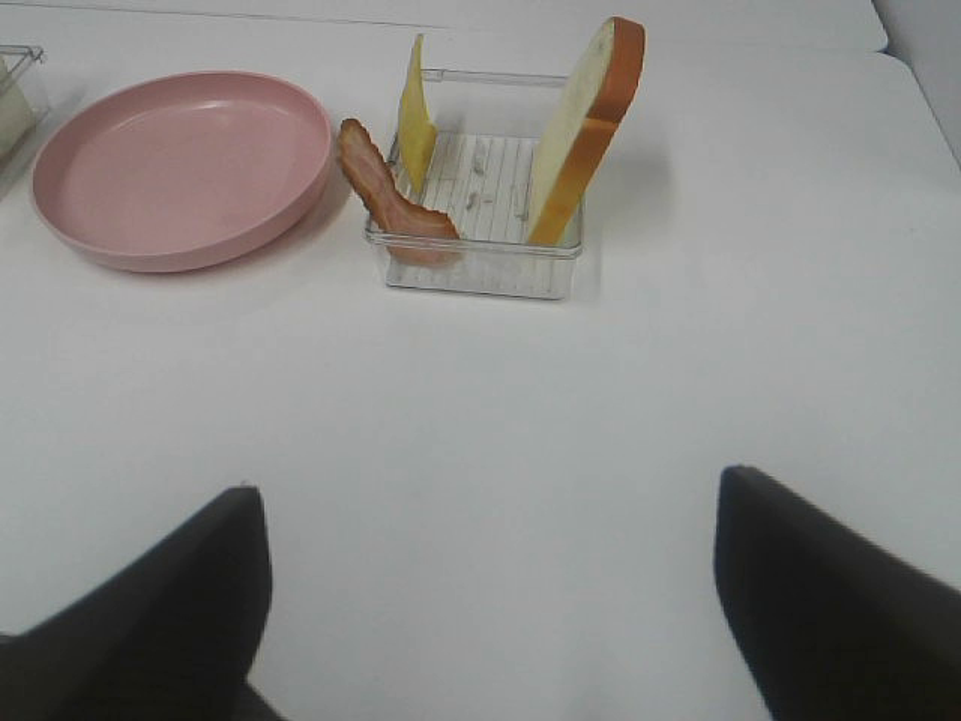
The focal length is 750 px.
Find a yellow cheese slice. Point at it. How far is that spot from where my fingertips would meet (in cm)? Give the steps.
Where the fingertips would meet: pixel (482, 527), depth ≈ 12.0 cm
Yellow cheese slice: pixel (415, 131), depth ≈ 53.2 cm
Forward = object depth − fingertip depth = 53.2 − 12.0 = 41.2 cm
Right of the fingertips ≈ -4.7 cm
Down from the fingertips ≈ -17.3 cm
Distance = √(forward² + right² + down²) = √(41.2² + (-4.7)² + (-17.3)²) = 44.9 cm
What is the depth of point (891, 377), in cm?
43.0
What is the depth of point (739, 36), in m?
0.67
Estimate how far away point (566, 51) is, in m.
0.66
